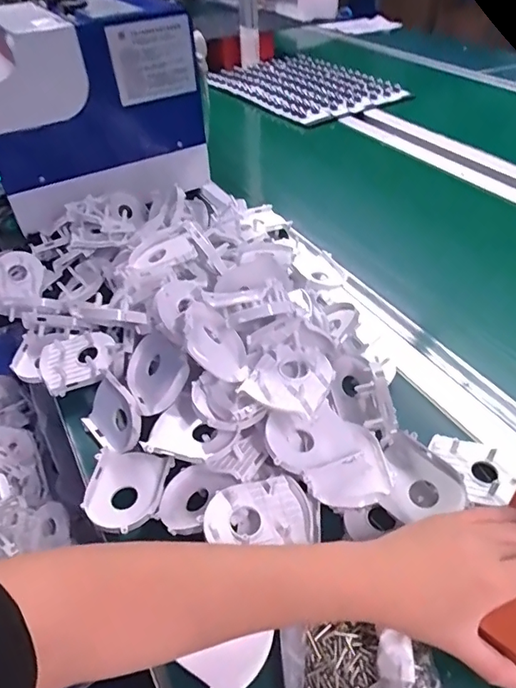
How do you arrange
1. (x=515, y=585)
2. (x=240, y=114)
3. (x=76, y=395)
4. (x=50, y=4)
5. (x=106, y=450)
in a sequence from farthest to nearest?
(x=240, y=114), (x=50, y=4), (x=76, y=395), (x=106, y=450), (x=515, y=585)

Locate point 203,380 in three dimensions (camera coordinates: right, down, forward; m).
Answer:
(-0.049, 0.033, 0.428)

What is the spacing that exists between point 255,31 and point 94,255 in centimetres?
92.0

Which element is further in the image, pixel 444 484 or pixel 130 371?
pixel 130 371

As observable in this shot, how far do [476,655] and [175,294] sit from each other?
0.348 metres

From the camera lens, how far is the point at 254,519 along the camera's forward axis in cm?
39.2

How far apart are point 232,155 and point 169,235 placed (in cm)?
79.1

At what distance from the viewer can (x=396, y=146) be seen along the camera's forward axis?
102.3cm

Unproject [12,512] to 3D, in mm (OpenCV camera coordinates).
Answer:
(-303, 207, 591)

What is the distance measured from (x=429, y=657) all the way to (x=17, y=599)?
27.2 cm

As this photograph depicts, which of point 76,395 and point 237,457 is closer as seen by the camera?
point 237,457

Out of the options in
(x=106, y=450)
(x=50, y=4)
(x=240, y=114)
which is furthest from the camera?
(x=240, y=114)

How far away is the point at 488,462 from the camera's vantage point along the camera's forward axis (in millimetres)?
443

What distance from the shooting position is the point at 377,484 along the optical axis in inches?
15.75

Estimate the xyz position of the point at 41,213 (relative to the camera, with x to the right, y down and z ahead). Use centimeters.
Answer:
(-33.9, -20.3, 75.0)

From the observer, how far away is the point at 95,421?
50.3 cm

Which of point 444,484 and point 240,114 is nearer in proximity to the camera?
point 444,484

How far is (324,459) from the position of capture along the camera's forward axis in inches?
15.90

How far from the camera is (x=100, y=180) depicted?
730 millimetres

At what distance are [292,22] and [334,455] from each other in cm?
164.1

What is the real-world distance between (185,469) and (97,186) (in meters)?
0.488

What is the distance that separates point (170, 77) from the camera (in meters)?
0.670

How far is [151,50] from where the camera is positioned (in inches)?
24.04
